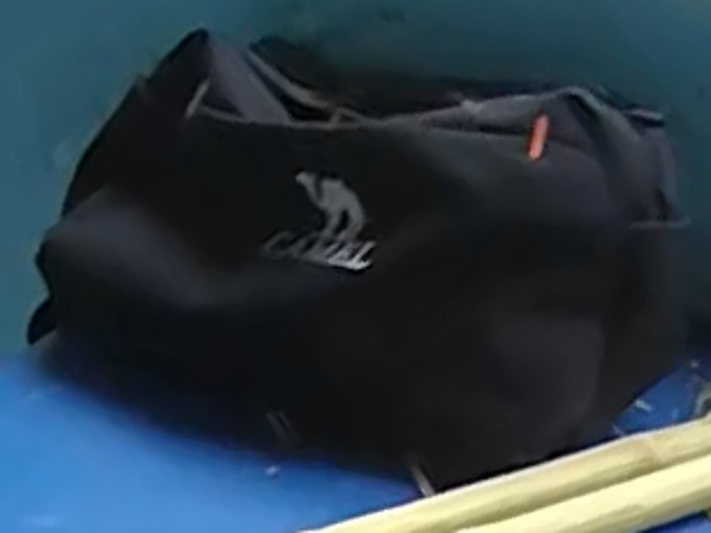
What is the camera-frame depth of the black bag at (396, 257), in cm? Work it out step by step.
Opposite edges: (41, 241), (684, 335)
True size parallel to the image plane ≈ 27.7 cm
Apparent size = √((684 - 41)² + (335 - 241)²) = 650 px
Focal length ≈ 1280 px
Distance from the camera = focal length · true size / apparent size = 1280 · 27.7 / 650 = 54.5 cm
